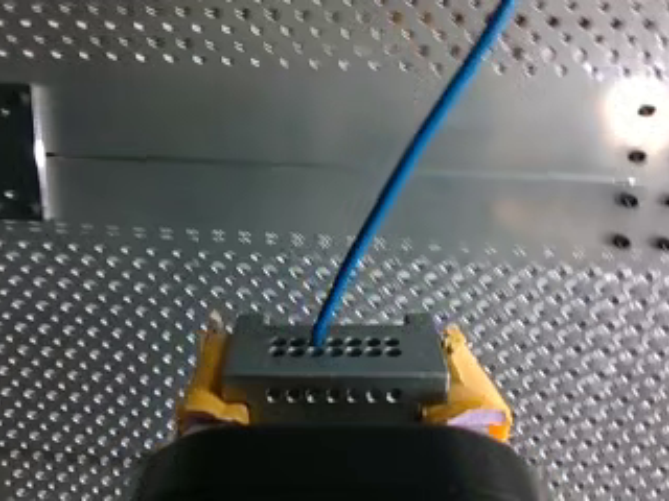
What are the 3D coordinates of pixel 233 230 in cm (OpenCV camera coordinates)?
(-7.5, -1.5, 46.4)

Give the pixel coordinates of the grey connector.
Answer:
(335, 362)

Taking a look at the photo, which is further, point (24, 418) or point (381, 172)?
point (24, 418)

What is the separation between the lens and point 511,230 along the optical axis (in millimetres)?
448

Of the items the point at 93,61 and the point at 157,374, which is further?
the point at 157,374

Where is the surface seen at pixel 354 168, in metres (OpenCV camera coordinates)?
(0.014, -0.058, 0.444)

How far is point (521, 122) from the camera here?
42.8cm

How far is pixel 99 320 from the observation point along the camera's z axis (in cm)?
49.3

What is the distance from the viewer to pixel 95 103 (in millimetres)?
446

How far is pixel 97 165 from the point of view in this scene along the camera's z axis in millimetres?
458

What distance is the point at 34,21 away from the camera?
43.3 cm

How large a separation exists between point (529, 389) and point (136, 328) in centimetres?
30.8

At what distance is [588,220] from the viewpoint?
442 mm

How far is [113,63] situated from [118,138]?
0.168 ft

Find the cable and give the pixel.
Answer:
(402,178)

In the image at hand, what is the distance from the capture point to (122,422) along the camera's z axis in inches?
20.42

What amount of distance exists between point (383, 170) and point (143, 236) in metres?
0.19

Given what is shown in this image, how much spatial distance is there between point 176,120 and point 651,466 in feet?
1.46

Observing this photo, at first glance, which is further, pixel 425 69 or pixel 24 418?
pixel 24 418
